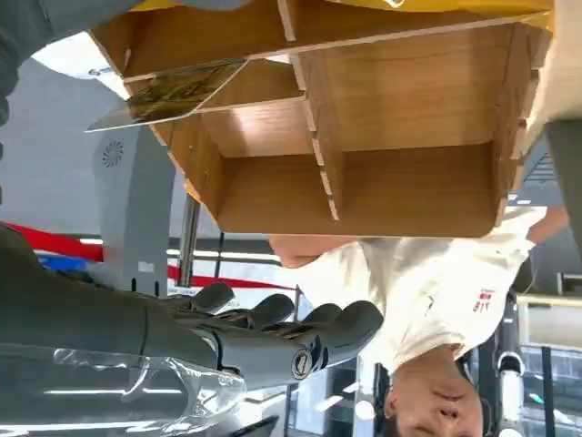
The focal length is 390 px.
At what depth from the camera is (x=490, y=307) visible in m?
0.92

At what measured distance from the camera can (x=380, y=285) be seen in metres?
0.76

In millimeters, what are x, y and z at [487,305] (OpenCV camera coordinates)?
(441, 196, 914)

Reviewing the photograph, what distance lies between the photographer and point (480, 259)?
0.84 m

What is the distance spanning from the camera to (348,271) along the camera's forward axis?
0.71 metres

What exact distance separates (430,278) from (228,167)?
60.3cm

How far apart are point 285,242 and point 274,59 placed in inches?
18.05

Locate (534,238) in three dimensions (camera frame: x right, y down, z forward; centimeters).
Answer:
(57.2, 4.9, 96.6)

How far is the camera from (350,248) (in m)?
0.71

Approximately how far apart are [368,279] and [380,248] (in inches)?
2.63

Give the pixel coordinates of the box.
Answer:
(386, 182)

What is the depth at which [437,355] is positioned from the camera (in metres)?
0.80

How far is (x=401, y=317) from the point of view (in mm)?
793

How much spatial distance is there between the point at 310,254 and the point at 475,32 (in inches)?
19.63

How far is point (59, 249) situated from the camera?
1.02 metres

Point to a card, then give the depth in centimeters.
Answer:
(171, 91), 17.9 centimeters
